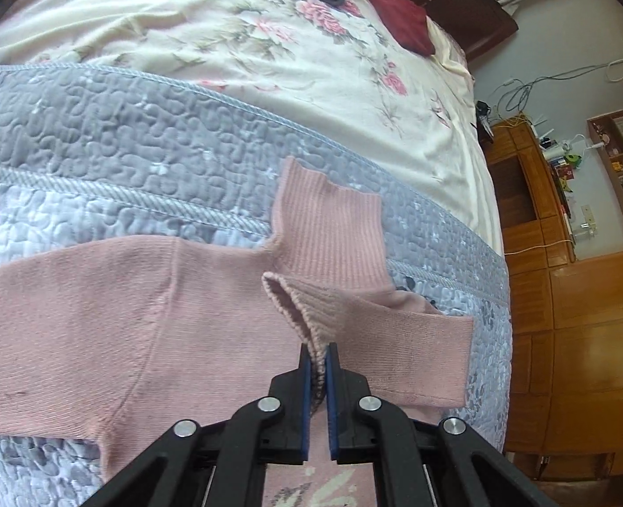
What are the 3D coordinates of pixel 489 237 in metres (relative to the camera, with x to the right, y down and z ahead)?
(0.515, -0.058, 0.669)

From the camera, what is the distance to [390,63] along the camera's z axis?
576mm

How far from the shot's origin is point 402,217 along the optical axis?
1.389 ft

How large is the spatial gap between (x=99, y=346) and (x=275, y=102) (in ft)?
1.13

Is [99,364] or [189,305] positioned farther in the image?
[189,305]

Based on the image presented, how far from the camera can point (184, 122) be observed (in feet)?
0.86

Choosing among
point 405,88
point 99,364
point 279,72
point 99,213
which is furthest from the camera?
point 405,88

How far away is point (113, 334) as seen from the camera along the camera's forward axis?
17.3 centimetres

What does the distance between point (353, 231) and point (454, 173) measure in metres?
0.42

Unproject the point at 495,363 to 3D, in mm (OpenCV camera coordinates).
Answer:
(462, 263, 526)

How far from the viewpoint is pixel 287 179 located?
1.083 feet

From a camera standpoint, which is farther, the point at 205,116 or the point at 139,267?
the point at 205,116

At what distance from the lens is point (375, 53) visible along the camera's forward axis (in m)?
0.54

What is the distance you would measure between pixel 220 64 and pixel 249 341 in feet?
1.14

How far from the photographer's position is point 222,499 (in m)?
0.04

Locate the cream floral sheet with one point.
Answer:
[229,45]

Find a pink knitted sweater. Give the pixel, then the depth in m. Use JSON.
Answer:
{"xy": [96, 334], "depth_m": 0.163}

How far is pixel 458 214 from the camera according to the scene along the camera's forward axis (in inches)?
21.87

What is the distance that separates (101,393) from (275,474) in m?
0.19
